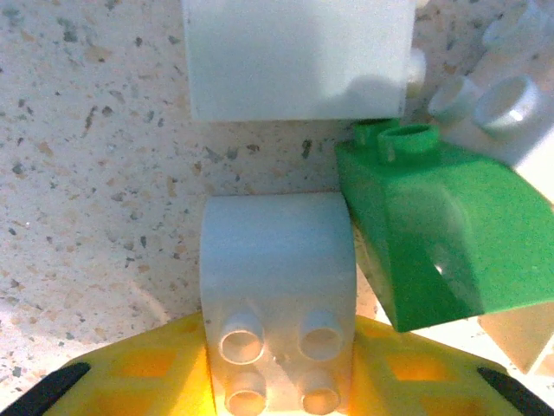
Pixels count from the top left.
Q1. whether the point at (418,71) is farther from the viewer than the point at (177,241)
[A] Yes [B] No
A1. [B] No

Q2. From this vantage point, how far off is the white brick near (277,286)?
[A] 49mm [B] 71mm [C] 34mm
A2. [B] 71mm

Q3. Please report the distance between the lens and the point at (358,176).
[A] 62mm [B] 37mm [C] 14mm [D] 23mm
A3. [A] 62mm

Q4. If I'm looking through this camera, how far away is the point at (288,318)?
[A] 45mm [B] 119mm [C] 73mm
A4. [C] 73mm

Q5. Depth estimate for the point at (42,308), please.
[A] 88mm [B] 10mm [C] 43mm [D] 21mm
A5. [A] 88mm

